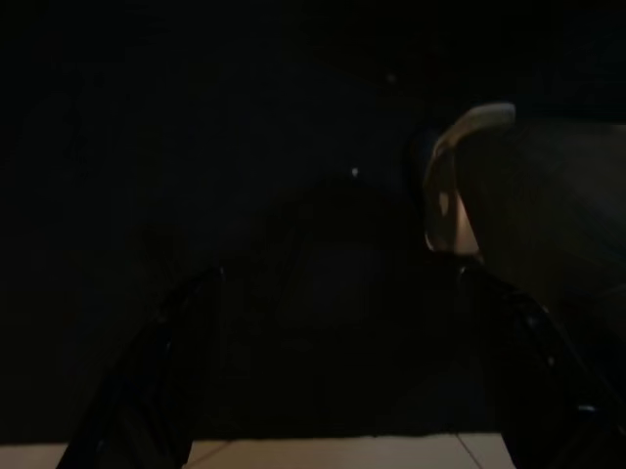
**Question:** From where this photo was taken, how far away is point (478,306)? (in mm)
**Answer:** approx. 95 mm

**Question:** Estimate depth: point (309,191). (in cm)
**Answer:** approx. 52.9 cm

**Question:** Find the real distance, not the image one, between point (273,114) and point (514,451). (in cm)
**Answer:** approx. 48.6 cm

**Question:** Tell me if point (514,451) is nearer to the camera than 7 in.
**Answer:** yep

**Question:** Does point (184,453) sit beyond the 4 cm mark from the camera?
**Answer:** yep

